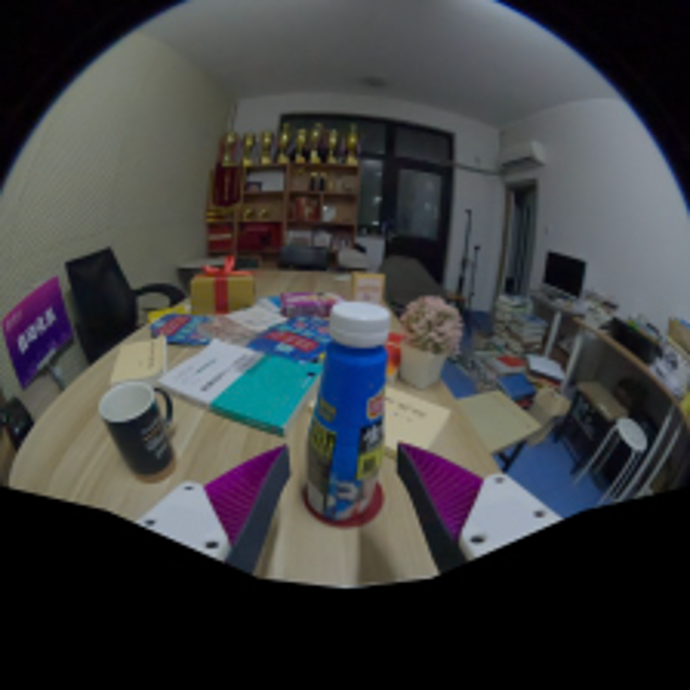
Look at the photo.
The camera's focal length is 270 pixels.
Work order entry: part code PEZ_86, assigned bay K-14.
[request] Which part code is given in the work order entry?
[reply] PEZ_86
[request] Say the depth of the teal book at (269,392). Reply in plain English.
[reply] I'd say 0.41m.
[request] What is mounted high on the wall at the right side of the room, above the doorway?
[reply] It is a white wall-mounted air conditioner.
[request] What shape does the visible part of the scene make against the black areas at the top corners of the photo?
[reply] The view is rounded, with a curved fisheye-style edge against the black corners.
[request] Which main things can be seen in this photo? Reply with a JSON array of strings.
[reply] ["bottle", "mug", "books", "gift box", "potted flowers", "office chair", "trophies", "shelves", "monitor", "stool", "air conditioner", "table", "gripper fingers"]
